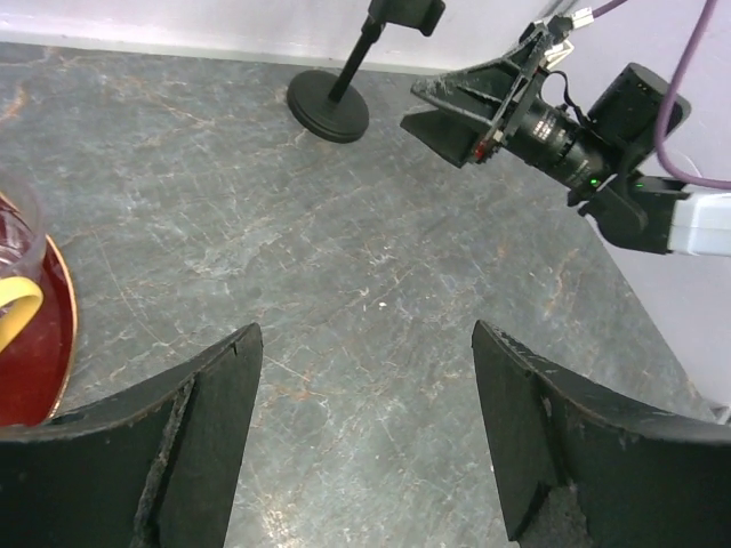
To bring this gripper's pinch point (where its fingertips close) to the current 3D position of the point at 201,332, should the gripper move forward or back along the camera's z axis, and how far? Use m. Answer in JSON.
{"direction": "forward", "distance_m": 0.229}

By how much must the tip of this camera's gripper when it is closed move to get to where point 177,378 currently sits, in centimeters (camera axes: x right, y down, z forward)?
(-4.1, 0.4, -5.3)

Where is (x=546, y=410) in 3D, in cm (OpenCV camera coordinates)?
(3.4, 2.6, 8.6)

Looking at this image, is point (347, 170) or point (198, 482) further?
point (347, 170)

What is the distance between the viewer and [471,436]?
46.2cm

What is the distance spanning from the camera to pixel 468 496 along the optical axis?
0.430 metres

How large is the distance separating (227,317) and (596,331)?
1.724 ft

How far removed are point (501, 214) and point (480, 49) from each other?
353 mm

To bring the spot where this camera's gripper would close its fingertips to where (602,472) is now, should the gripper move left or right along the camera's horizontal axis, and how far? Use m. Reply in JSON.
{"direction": "right", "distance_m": 0.036}

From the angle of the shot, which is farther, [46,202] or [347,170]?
[347,170]

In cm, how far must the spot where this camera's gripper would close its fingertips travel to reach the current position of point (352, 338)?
30.3

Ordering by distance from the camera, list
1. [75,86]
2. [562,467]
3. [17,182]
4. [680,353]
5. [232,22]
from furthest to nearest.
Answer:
[680,353] > [232,22] > [75,86] > [17,182] > [562,467]

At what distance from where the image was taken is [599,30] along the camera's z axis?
75.3 centimetres

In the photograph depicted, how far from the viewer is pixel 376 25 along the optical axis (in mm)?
463

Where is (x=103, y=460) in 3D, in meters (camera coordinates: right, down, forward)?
(-0.038, 0.026, 0.062)

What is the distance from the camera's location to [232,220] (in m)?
0.442

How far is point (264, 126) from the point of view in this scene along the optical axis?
1.705 ft

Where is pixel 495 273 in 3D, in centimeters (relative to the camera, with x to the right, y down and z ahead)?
(16.4, -0.3, 60.0)

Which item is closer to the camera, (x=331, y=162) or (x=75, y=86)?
(x=75, y=86)

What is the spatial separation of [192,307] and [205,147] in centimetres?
18.1

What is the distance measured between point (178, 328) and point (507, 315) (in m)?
0.391

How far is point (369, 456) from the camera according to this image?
400 millimetres

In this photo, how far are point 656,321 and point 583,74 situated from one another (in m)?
0.452

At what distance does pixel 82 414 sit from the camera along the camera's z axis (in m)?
0.077

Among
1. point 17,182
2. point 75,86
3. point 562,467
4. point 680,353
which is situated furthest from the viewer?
point 680,353

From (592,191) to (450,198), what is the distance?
8.55 inches

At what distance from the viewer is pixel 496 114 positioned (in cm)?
38.5
